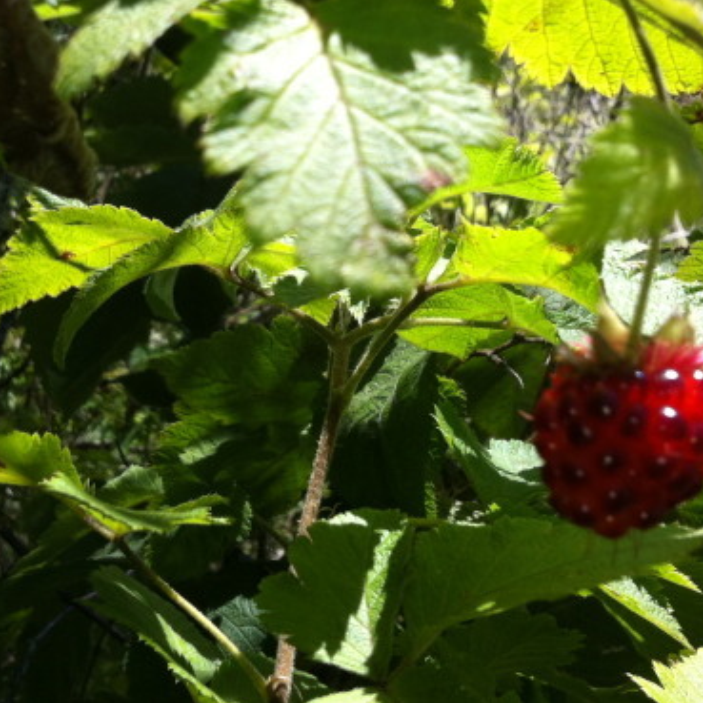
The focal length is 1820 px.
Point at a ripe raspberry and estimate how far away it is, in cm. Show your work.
Position in the image: (631, 429)
Endpoints: (568, 519), (692, 340)
Apparent size = sqrt((692 - 568)^2 + (519 - 340)^2) = 218 px
Actual size ≈ 2.2 cm
Depth = focal length * actual size / apparent size = 1820 * 2.2 / 218 = 18.4 cm
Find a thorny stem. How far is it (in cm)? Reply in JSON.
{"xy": [322, 471], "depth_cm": 23.3}
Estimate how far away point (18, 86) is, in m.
0.168
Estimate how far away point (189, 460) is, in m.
0.264
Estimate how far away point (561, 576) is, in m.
0.198
